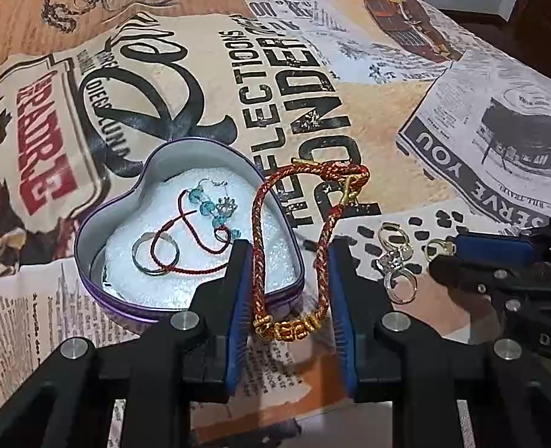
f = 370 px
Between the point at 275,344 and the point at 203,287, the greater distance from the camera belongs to the point at 275,344.
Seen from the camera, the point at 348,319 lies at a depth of 86 mm.
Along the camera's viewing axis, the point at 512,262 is 180 mm out.
